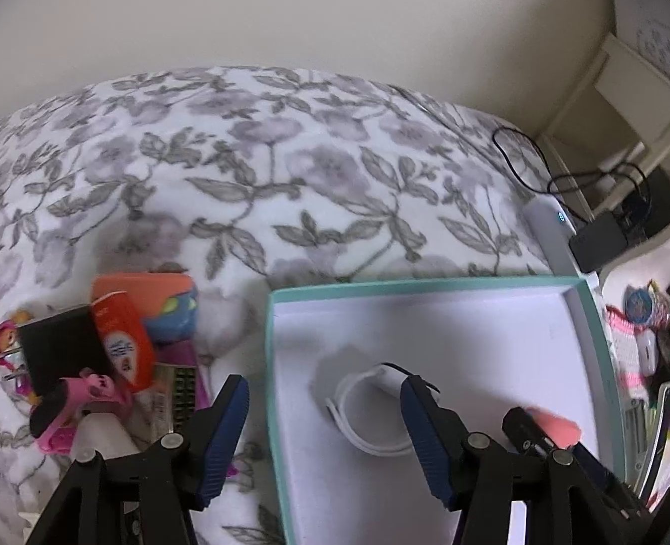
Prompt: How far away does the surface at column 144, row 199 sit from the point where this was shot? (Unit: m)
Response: From where the picture was taken, the surface at column 144, row 199 is about 0.202 m away.

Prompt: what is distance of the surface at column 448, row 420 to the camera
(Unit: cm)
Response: The surface at column 448, row 420 appears at a camera distance of 8.2 cm.

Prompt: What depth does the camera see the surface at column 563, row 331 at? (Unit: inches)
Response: From the viewpoint of this photo, the surface at column 563, row 331 is 8.8 in away.

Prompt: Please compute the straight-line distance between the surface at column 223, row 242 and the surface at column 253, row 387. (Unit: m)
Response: The distance of the surface at column 223, row 242 from the surface at column 253, row 387 is about 0.097 m.

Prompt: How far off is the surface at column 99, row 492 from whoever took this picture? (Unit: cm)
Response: The camera sees the surface at column 99, row 492 at a depth of 4.3 cm.

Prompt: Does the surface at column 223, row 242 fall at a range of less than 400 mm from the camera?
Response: yes

